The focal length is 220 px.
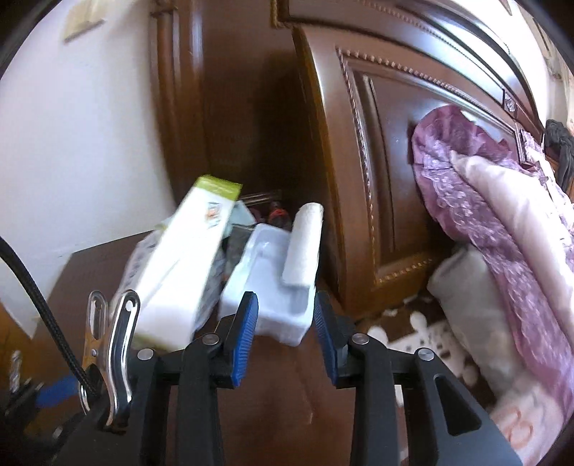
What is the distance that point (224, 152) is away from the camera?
28.7cm

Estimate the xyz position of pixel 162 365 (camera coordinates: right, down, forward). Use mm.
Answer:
(-46, 46, 62)

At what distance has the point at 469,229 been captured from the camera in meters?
0.193

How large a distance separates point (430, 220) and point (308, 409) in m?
0.248

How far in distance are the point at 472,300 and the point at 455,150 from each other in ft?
0.651

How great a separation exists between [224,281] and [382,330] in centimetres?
19.7

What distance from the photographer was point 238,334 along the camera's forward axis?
8.0 cm

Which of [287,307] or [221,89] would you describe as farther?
[221,89]

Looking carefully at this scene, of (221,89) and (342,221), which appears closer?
(342,221)

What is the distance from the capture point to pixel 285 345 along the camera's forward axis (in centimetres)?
17.7

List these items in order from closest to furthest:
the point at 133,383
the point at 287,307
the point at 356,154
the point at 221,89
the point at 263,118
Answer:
the point at 133,383 → the point at 287,307 → the point at 356,154 → the point at 221,89 → the point at 263,118

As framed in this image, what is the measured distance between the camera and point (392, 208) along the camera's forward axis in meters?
0.219

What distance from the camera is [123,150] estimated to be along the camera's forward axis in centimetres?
25.1

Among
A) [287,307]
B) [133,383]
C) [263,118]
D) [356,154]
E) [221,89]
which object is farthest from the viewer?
[263,118]

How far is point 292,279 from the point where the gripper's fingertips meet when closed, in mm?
63

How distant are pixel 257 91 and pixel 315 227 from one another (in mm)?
208

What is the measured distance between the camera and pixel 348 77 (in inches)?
7.04

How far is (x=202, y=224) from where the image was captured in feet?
0.661

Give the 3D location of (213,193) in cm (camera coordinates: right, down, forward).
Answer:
(-8.3, -5.2, 23.4)

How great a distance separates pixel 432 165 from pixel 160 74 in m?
0.357

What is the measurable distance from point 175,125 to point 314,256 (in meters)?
0.242

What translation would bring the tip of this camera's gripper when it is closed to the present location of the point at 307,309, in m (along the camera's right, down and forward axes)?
(0.015, 0.020, 0.042)

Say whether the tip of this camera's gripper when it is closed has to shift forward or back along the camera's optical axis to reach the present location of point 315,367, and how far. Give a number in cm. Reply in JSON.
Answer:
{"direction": "forward", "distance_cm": 2.9}

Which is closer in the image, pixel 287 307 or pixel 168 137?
pixel 287 307

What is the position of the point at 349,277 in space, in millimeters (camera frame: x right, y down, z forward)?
(63, 38, 216)

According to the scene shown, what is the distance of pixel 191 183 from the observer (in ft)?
0.950

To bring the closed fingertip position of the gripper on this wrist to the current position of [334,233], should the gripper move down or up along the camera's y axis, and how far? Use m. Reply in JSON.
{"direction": "up", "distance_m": 0.043}
